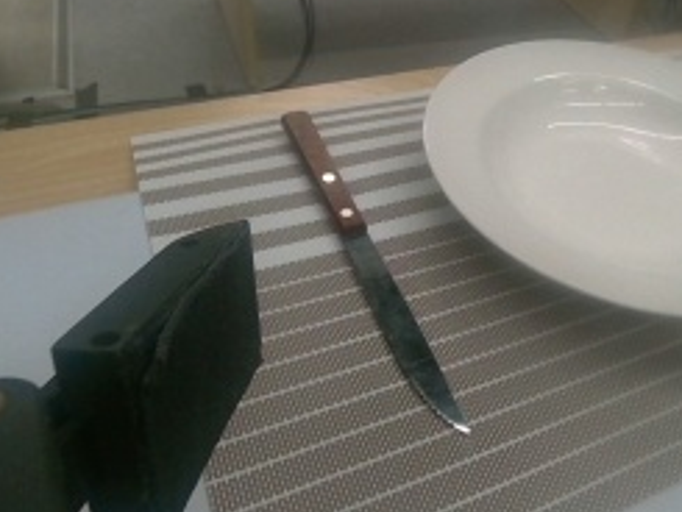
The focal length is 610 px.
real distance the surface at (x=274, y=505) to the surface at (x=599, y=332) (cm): 15.0
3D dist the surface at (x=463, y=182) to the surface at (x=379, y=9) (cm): 186.5
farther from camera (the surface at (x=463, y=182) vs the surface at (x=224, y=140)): surface at (x=224, y=140)
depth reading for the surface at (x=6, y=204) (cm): 34.0
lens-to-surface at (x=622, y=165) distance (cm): 31.7
